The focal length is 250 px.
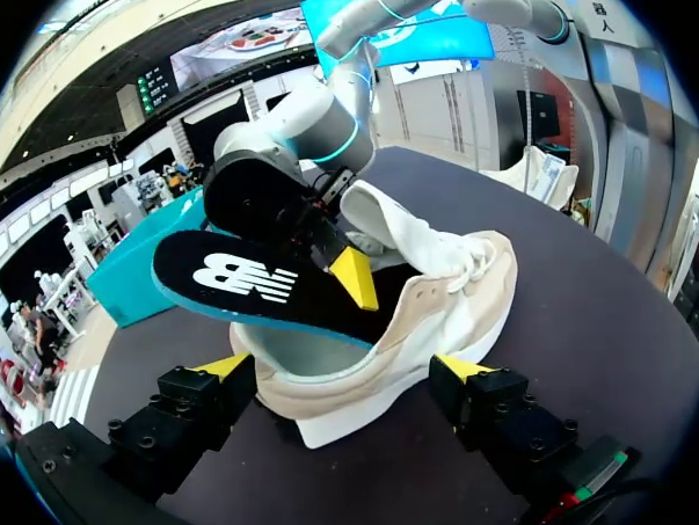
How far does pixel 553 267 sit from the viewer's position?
0.244m

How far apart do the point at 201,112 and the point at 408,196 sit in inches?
314.83

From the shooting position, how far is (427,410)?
168 mm

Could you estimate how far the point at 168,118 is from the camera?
16.347 ft

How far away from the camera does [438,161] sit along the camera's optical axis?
2.183ft

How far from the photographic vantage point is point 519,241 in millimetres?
302

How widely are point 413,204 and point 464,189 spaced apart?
13.1cm

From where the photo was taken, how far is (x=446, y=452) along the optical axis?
133mm

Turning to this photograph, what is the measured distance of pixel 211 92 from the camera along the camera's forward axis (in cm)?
512.7

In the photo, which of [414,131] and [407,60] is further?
[414,131]

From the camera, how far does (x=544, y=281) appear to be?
0.767ft

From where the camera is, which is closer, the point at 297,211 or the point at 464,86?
the point at 297,211

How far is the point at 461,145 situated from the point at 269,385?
162.22 inches

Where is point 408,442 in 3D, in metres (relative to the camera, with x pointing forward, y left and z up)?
(0.149, -0.047, -0.139)

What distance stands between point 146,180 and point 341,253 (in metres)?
8.083

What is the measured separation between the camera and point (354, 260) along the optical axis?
0.510ft

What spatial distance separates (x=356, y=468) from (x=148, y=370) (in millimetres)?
333

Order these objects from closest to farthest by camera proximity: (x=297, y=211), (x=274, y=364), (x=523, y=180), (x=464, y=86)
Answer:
(x=274, y=364) < (x=297, y=211) < (x=523, y=180) < (x=464, y=86)

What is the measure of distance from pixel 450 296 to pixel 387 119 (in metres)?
5.953

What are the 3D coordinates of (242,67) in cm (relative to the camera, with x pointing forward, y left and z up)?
(490.6, 303.2, 564.9)

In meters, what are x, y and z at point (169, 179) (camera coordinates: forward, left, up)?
(5.490, 5.265, 2.479)

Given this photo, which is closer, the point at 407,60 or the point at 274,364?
the point at 274,364

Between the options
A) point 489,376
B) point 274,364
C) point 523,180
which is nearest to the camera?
point 489,376
